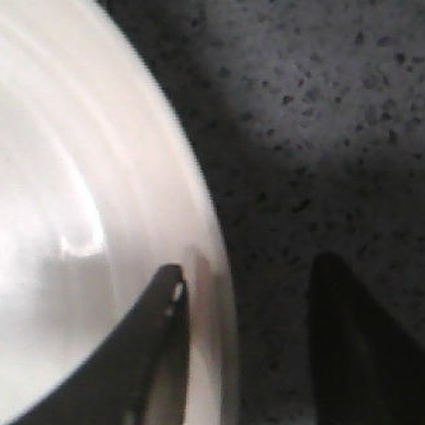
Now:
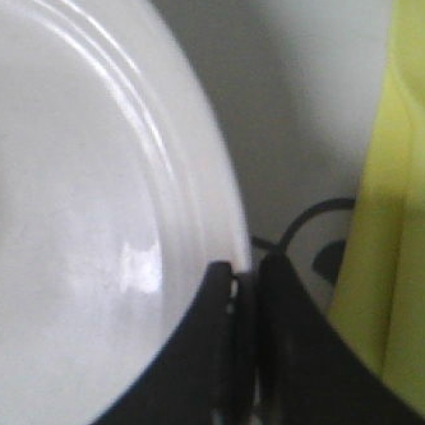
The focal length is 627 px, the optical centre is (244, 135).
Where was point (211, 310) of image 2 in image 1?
on the gripper
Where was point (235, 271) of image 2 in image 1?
on the gripper
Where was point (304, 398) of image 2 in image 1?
on the gripper
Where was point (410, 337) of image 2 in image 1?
out of view
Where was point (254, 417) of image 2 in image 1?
on the gripper
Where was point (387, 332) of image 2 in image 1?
out of view
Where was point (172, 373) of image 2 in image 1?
on the gripper
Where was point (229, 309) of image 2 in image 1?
on the gripper
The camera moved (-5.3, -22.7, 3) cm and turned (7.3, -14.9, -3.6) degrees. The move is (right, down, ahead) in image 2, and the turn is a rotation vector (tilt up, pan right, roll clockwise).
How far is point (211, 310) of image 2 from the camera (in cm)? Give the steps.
Match in image 1: it moves with the camera, so can't triangulate
Depth: about 9.3 cm
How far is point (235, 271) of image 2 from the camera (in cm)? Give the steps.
Match in image 1: it moves with the camera, so can't triangulate
Depth: about 10.9 cm
